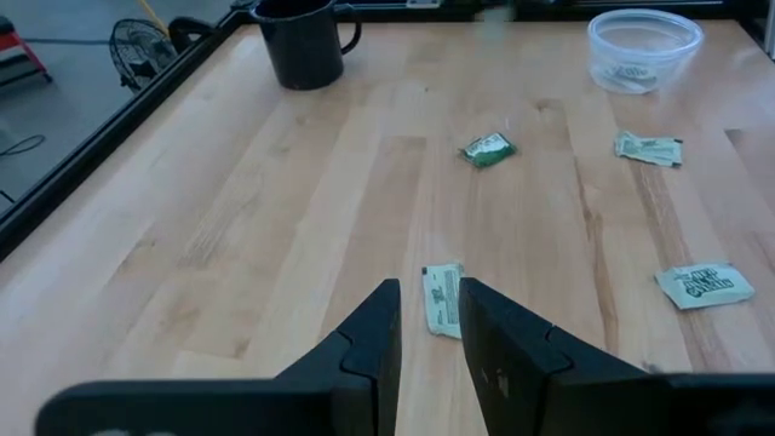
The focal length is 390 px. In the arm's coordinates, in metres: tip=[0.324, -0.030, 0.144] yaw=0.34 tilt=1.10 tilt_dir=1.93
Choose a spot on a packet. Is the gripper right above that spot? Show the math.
Packet: at (442, 298)
Spot straight below the gripper: below the picture
Offset right in the picture ≈ 0.020 m
Offset up in the picture ≈ 0.089 m
Picture right, in the arm's axes = (cos(yaw), sin(yaw)) = (cos(0.34), sin(0.34)) = (0.943, 0.333)
Picture up, in the arm's axes = (-sin(yaw), cos(yaw)) = (-0.333, 0.943)
Move = offset right × picture right + offset up × picture up = 0.020 × (0.943, 0.333) + 0.089 × (-0.333, 0.943) = (-0.011, 0.091) m
Goal = tip + move = (0.324, -0.030) + (-0.011, 0.091) = (0.313, 0.061) m
Distance to move = √((-0.011)² + 0.091²) = 0.092 m
Lined up (within 0.02 m)? 0.092 ≥ 0.02, so no
